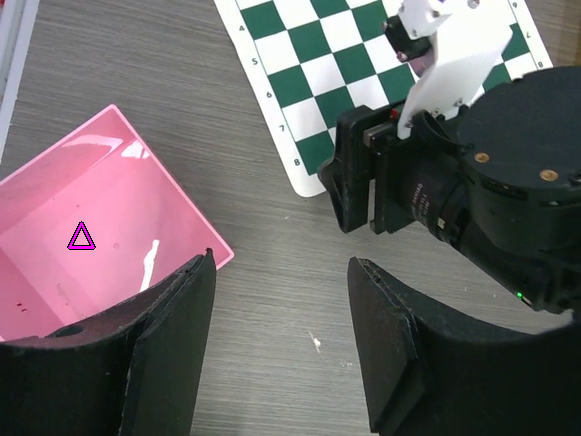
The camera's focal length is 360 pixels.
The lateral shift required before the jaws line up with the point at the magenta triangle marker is nineteen centimetres to the left.
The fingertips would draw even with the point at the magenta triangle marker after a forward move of twelve centimetres.
